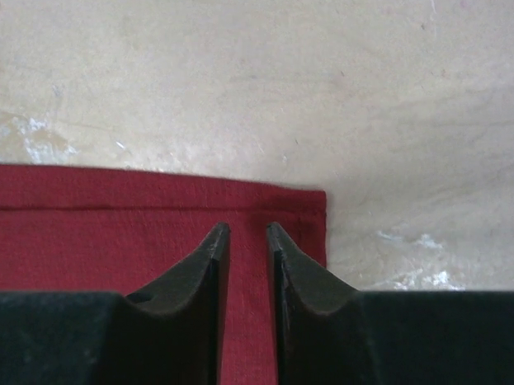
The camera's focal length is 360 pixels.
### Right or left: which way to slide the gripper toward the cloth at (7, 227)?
left

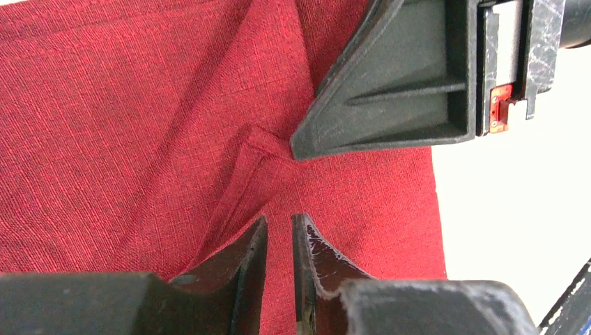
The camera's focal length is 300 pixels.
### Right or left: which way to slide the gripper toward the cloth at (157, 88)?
left

